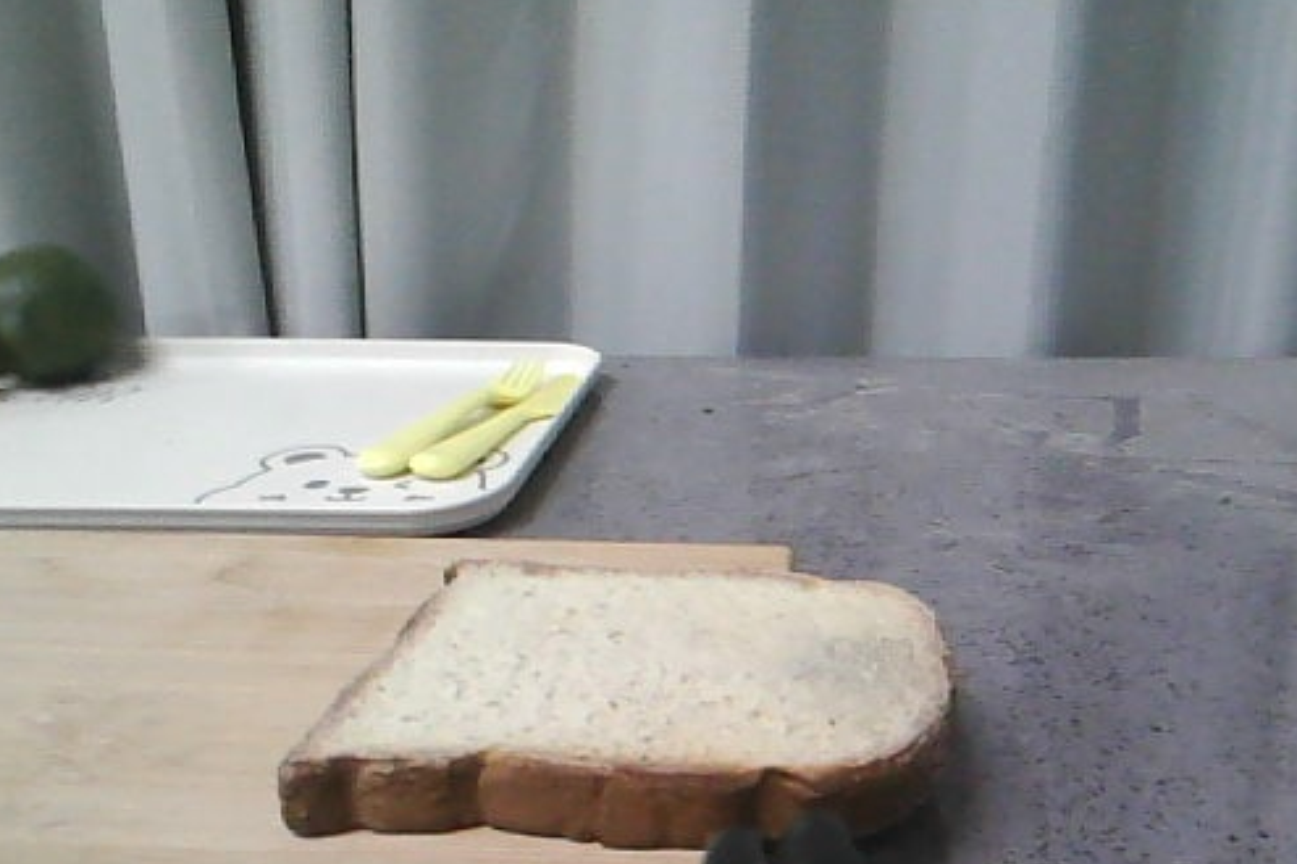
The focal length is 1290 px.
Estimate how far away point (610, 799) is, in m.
0.266
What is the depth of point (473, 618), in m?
0.334
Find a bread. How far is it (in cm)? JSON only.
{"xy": [628, 710], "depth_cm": 29.0}
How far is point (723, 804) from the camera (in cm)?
26.5
